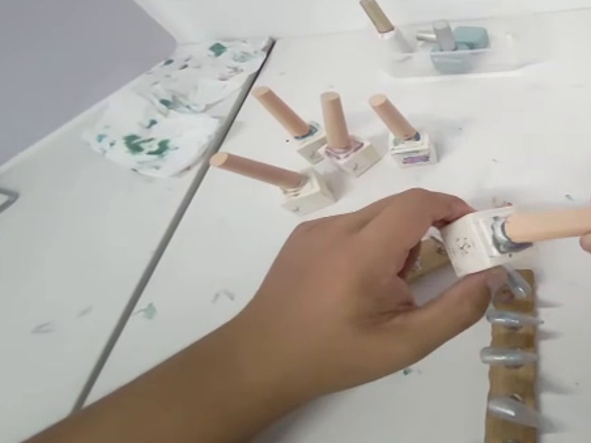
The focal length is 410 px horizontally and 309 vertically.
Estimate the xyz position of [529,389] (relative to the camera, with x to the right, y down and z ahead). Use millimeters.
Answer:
(112, 113, 219)

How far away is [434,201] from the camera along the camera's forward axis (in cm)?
17.8

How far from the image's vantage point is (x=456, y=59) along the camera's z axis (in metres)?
0.33

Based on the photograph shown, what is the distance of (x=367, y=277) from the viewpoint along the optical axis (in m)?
0.17

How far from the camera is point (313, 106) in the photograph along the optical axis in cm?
40.6

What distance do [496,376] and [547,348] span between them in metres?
0.03

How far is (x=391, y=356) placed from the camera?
18.2 cm

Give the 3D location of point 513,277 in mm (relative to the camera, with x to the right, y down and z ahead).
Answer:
(110, 46, 222)

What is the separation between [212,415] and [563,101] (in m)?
0.32

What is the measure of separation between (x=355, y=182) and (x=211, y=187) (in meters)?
0.12

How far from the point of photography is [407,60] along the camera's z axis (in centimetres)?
38.6

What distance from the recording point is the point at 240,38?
0.49 m

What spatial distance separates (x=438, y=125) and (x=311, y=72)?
172 mm

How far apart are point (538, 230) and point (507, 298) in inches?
4.15

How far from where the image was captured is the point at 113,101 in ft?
1.48

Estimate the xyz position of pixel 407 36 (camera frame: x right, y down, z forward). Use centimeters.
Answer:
(9.3, -24.4, 39.0)

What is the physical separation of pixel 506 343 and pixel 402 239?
4.65 inches

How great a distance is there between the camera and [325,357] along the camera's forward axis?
189mm
